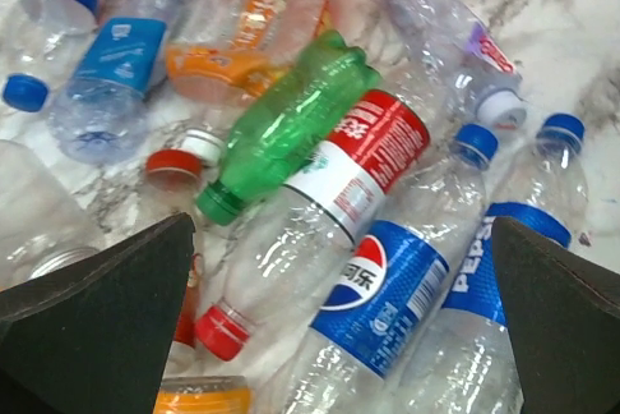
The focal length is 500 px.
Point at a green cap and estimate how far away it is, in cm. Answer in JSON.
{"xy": [216, 202], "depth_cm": 34.8}
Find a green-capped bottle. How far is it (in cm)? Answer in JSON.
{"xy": [271, 142], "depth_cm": 34.3}
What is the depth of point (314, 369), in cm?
26.4
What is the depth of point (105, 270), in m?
0.100
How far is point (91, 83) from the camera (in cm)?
38.6
